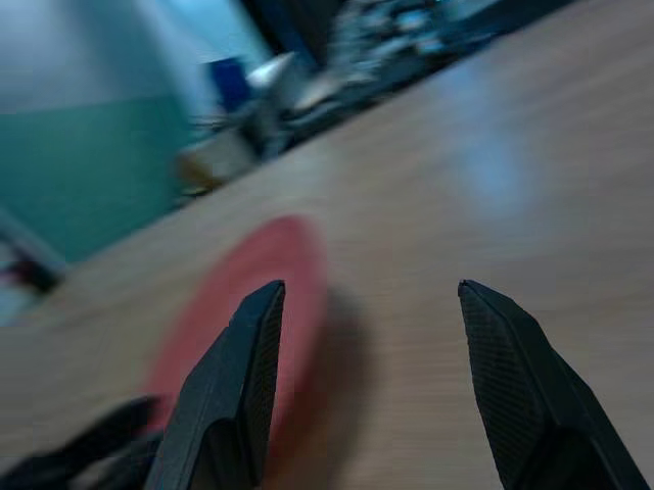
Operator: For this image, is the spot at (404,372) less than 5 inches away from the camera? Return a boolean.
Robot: False
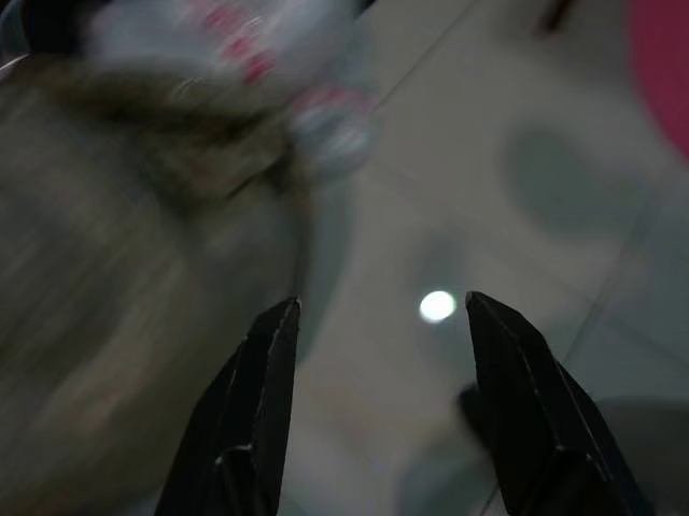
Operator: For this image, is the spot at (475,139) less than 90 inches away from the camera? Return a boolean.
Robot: True
